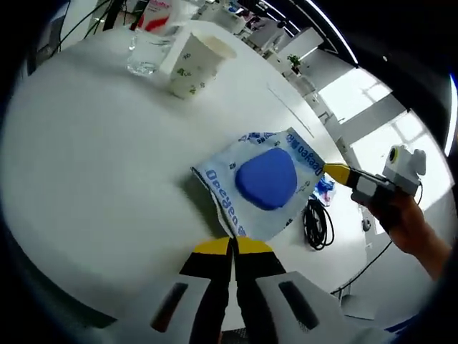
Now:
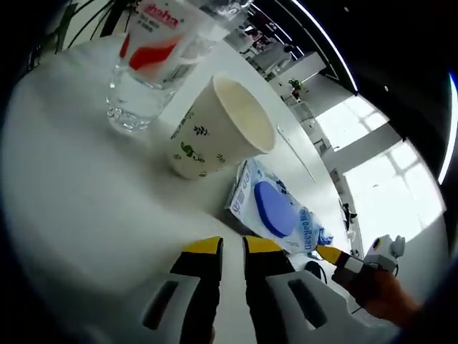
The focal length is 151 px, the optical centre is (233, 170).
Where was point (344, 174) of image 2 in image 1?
[351, 146]
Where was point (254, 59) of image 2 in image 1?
[249, 39]
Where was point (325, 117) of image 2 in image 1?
[327, 91]
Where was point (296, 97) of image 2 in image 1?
[296, 72]
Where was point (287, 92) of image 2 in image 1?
[287, 68]
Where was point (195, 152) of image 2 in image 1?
[184, 70]
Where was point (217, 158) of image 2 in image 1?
[198, 69]
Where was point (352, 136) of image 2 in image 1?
[356, 108]
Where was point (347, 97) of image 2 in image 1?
[348, 70]
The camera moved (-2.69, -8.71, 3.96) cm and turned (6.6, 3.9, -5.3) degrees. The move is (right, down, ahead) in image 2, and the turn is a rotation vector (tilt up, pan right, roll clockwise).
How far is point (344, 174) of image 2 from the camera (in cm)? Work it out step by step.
Same point in image 1: (351, 146)
Lens distortion: too large to triangulate
Depth: about 247.1 cm
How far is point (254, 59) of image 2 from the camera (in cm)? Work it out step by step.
Same point in image 1: (249, 39)
Lens distortion: too large to triangulate
Depth: about 215.3 cm
